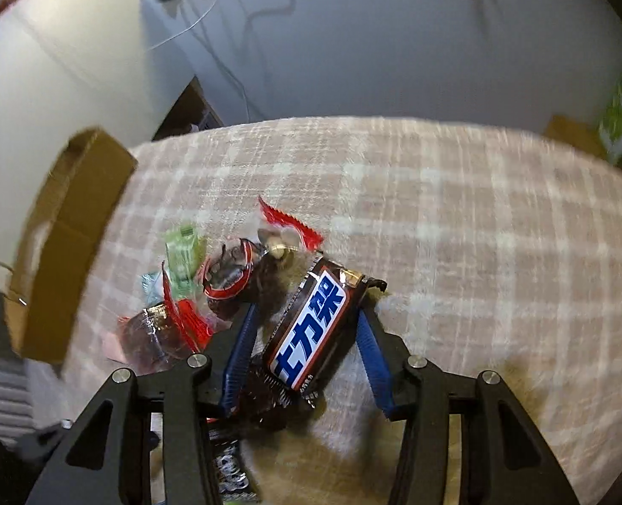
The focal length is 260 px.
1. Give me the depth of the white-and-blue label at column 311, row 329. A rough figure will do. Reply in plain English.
About 106mm from the camera.
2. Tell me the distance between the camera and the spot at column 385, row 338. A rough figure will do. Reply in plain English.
About 89mm.
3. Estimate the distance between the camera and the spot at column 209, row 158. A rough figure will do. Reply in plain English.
Roughly 193mm.
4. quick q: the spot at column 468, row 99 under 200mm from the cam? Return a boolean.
false
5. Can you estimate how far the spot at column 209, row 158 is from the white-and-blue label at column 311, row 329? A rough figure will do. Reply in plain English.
162mm or so.
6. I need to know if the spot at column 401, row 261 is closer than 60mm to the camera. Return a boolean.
false
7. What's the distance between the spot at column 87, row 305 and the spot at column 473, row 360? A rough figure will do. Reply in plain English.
Roughly 304mm in a straight line.
